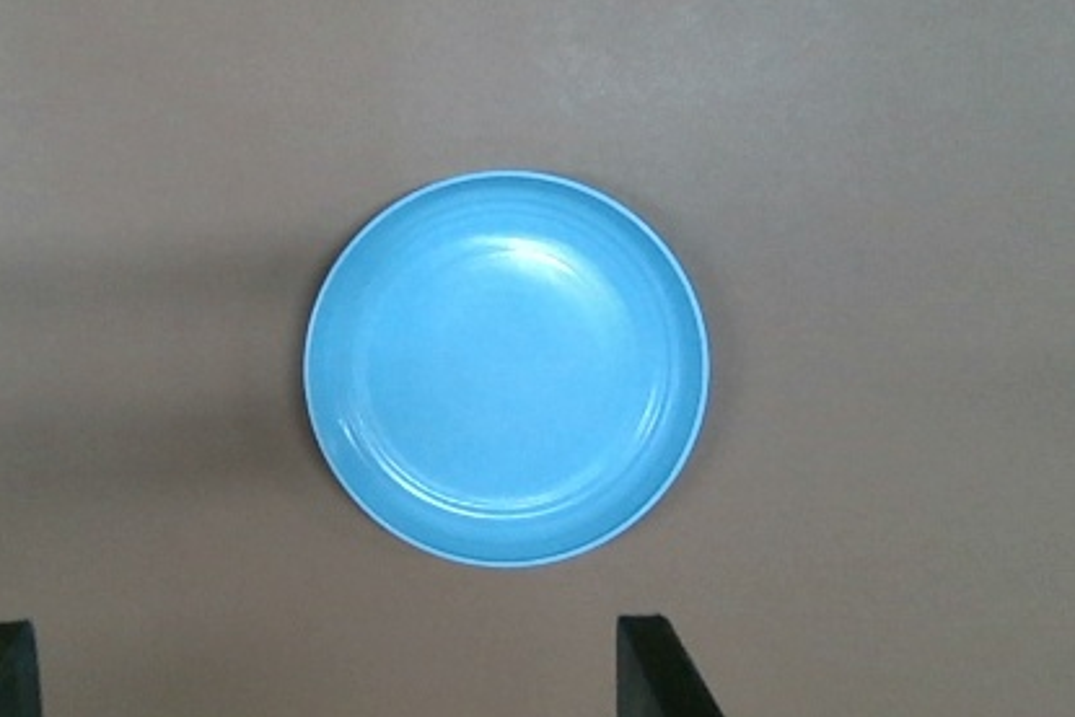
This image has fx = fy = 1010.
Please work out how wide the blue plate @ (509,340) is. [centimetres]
19.8 centimetres
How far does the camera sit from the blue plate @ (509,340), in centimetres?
50.6 centimetres
